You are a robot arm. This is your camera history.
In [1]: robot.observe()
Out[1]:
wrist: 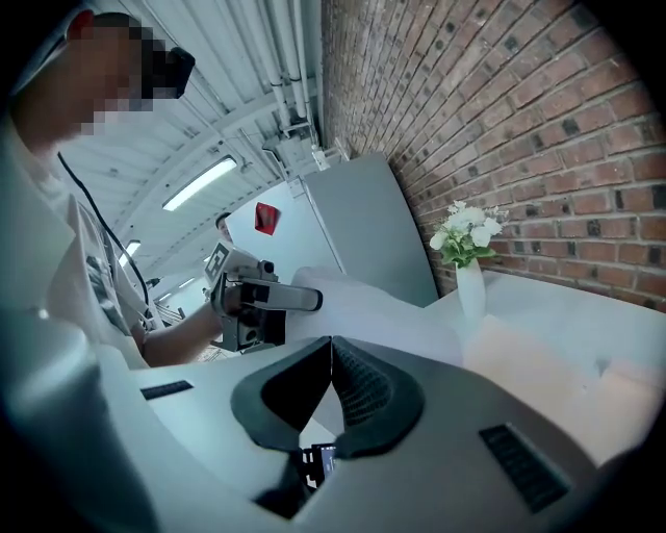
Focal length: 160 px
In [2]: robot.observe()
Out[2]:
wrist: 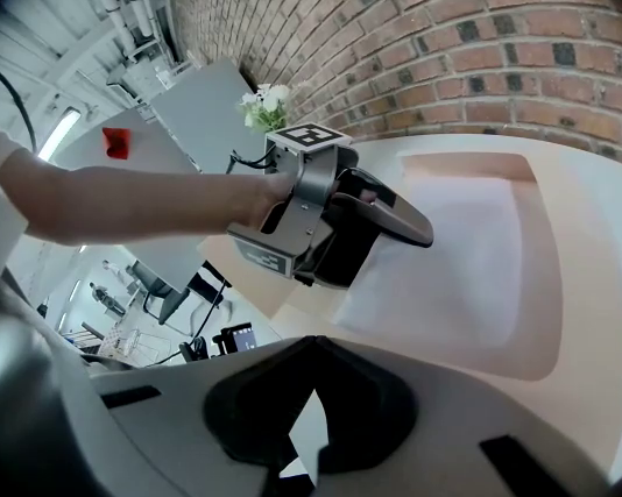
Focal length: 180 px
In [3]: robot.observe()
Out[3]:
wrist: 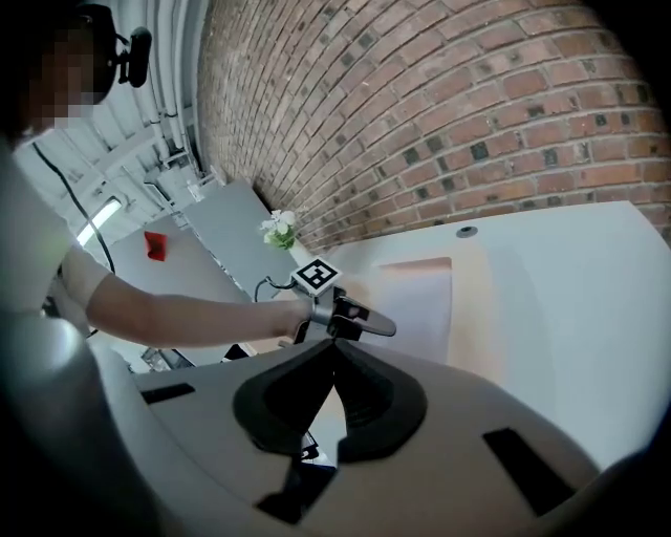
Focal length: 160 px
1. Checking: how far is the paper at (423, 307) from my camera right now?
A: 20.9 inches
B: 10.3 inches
B
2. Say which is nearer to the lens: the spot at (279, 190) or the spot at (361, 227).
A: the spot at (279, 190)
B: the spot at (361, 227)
B
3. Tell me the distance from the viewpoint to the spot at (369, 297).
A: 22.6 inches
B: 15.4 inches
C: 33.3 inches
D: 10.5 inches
B
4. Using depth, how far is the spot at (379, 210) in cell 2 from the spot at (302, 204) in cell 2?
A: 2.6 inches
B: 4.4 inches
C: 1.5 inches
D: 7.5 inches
A
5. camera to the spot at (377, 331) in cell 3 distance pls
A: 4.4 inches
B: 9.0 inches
B
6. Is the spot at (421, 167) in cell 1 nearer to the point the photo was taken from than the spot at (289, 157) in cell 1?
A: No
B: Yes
B
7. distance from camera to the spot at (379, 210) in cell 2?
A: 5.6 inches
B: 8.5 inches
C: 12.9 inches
A
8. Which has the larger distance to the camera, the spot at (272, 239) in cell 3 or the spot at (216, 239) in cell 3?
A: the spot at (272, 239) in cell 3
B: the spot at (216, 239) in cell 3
B
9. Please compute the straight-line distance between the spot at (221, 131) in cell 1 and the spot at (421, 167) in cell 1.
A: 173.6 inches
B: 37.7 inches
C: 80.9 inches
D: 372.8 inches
C
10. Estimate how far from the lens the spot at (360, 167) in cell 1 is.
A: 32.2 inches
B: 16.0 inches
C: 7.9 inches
A
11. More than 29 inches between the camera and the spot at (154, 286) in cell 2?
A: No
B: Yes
B
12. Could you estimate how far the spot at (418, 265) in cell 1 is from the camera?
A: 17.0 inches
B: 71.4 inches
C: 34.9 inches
C
